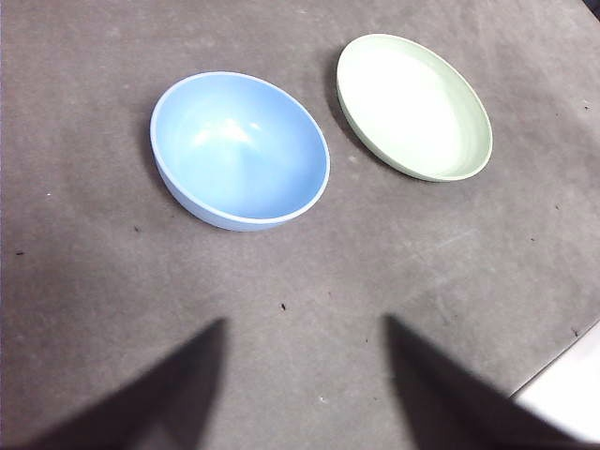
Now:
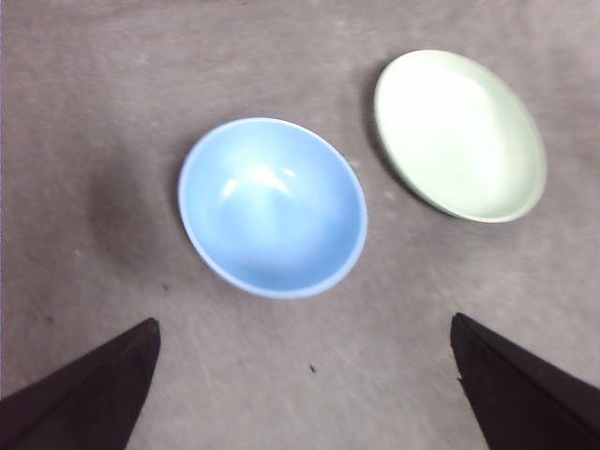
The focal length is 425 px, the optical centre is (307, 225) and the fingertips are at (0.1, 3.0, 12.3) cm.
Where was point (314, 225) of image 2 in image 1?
[281, 176]
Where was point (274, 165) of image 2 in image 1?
[242, 120]
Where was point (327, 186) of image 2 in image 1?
[293, 139]
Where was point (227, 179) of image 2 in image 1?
[197, 129]
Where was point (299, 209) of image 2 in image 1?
[266, 162]
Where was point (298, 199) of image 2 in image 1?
[265, 152]
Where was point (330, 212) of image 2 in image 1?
[295, 164]
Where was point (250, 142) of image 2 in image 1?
[219, 95]
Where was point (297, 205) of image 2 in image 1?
[264, 159]
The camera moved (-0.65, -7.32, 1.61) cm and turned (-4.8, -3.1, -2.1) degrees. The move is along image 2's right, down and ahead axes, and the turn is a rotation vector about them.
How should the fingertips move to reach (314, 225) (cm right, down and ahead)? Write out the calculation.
Match in image 1: (281, 176)
Lens distortion: small
Without the rotation = (281, 176) rotated by (4.8, 3.1, 2.1) degrees = (306, 139)
Parallax in y = 139 - 225 = -86 px
Pixels from centre = 139 - 225 = -86 px
Depth = (focal length * move down - pixels from centre * move ahead) / parallax = (425 * (-7.32) - (-86) * 1.61) / (-86) = (-3111 - (-138.46)) / (-86) = -2972.54 / (-86) = 34.6 cm
Right of the camera = (x - centre x) * depth / focal length = (314 - 307) * 34.6 / 425 = 0.6 cm
Down from the camera = (y - centre y) * depth / focal length = (225 - 225) * 34.6 / 425 = 0.0 cm
From the fingertips = (right, down, depth) - fingertips = (0.6, 0.0, 34.6) - (0.1, 3.0, 12.3) = (0.5, -3.0, 22.3) cm
If I closed now, would that point be between the fingertips? no
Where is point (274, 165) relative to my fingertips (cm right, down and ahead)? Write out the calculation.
Match in image 1: (242, 120)
Lens distortion: small
Without the rotation = (242, 120) rotated by (4.8, 3.1, 2.1) degrees = (269, 80)
Parallax in y = 80 - 165 = -85 px
Pixels from centre = 80 - 225 = -145 px
Depth = (focal length * move down - pixels from centre * move ahead) / parallax = (425 * (-7.32) - (-145) * 1.61) / (-85) = (-3111 - (-233.45)) / (-85) = -2877.55 / (-85) = 33.9 cm
Right of the camera = (x - centre x) * depth / focal length = (274 - 307) * 33.9 / 425 = -2.6 cm
Down from the camera = (y - centre y) * depth / focal length = (165 - 225) * 33.9 / 425 = -4.8 cm
From the fingertips = (right, down, depth) - fingertips = (-2.6, -4.8, 33.9) - (0.1, 3.0, 12.3) = (-2.7, -7.8, 21.6) cm
If I closed now, would that point be between the fingertips? no
